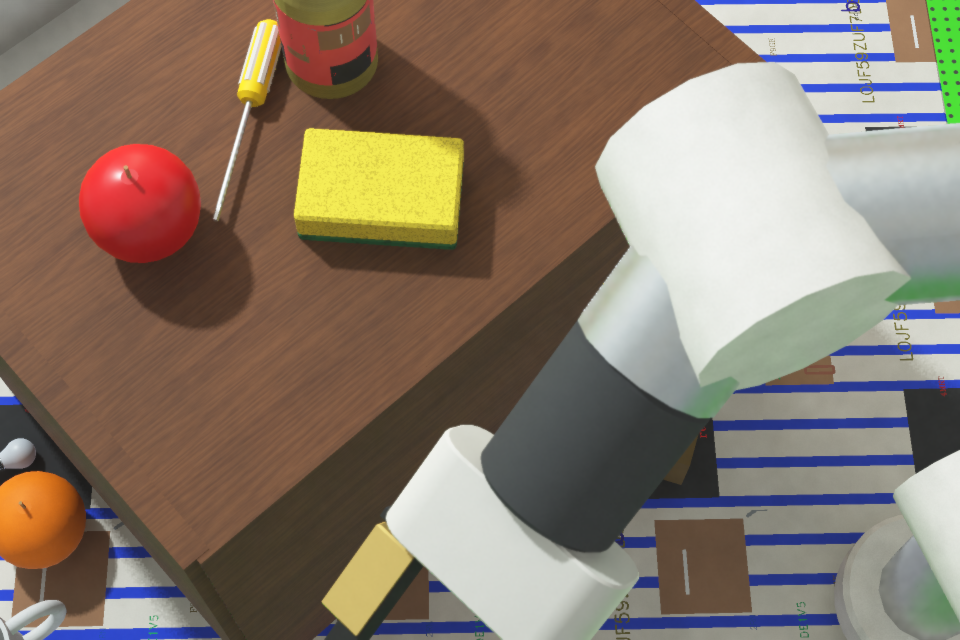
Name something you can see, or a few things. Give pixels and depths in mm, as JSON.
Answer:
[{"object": "sponge", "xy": [379, 189], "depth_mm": 853}]

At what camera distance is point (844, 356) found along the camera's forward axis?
119.0 cm

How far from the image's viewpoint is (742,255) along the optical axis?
56.1 cm

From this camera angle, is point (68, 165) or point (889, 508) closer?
point (68, 165)

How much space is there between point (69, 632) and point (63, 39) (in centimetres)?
50.0

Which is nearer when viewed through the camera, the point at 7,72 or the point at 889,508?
the point at 889,508

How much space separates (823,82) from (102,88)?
649mm

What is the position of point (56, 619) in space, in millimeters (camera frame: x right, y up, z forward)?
(-298, -211, 1064)

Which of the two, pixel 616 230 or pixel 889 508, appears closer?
pixel 616 230

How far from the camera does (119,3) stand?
1.291 m

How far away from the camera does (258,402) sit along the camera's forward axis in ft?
2.723

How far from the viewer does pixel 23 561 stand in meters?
1.072

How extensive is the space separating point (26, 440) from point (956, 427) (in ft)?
2.327

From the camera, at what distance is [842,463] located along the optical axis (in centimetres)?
115.4

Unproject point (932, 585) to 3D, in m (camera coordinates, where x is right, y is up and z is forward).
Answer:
(0.293, -0.172, 0.979)

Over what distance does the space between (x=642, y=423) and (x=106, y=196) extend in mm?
357

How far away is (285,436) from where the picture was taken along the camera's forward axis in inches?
32.37

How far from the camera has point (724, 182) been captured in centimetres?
57.0
